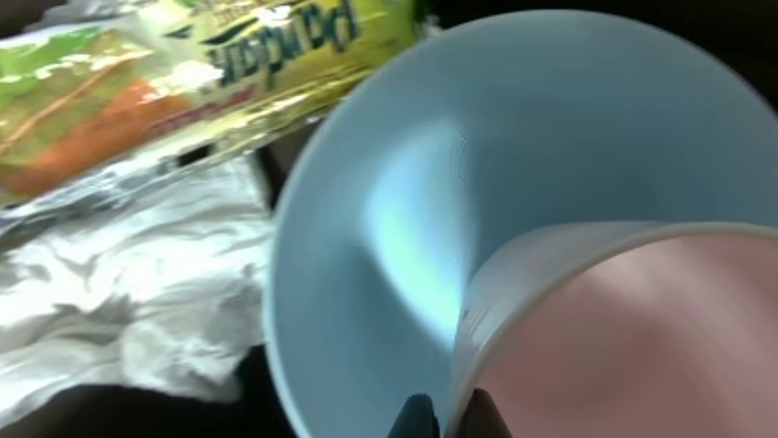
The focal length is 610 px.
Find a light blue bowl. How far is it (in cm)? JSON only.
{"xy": [557, 117], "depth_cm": 14.7}
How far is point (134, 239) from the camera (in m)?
0.156
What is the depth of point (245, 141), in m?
0.158
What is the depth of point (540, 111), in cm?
14.7
